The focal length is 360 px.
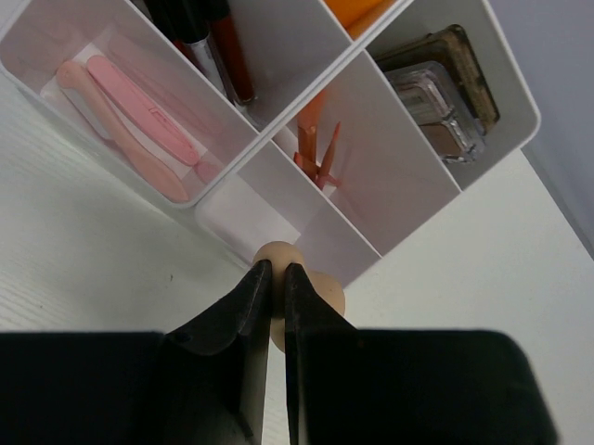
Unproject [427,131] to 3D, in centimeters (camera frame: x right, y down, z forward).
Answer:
(6.4, -4.7, 17.4)

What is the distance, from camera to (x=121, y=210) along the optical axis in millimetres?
222

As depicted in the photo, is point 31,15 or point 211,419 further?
point 31,15

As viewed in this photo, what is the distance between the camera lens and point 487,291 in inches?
15.41

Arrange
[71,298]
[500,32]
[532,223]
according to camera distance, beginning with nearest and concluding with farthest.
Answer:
[500,32]
[71,298]
[532,223]

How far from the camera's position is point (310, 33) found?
16.3cm

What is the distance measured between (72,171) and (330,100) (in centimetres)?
15.3

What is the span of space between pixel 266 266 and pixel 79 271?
14.4 centimetres

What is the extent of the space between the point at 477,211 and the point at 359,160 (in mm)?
201

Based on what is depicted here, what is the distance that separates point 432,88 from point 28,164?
0.21 meters

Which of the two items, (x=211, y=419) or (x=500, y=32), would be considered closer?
(x=211, y=419)

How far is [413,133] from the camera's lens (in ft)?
0.59

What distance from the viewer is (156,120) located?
0.22 metres

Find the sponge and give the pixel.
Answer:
(325,294)

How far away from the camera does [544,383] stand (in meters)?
0.03

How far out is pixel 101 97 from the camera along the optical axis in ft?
0.64

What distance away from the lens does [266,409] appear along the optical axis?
11.08 inches

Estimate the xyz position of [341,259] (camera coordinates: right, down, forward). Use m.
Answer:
(0.029, 0.019, 0.219)

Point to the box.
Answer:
(279, 111)
